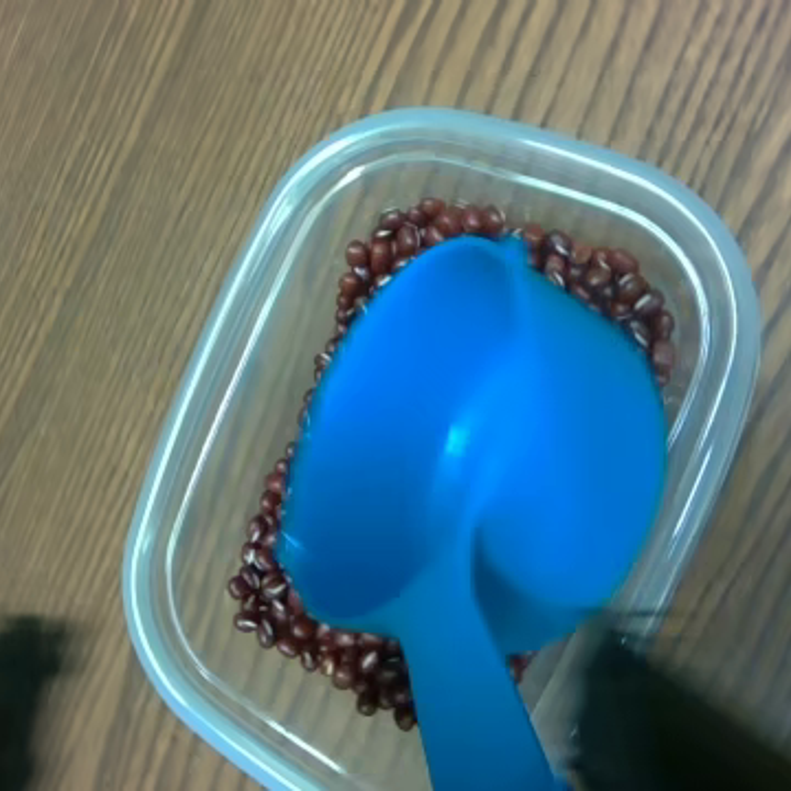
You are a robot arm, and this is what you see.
Find the offset of the bowl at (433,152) from the fingertip point, expressed in the gripper frame.
right: 2.6 centimeters / up: 5.2 centimeters / forward: 10.7 centimeters
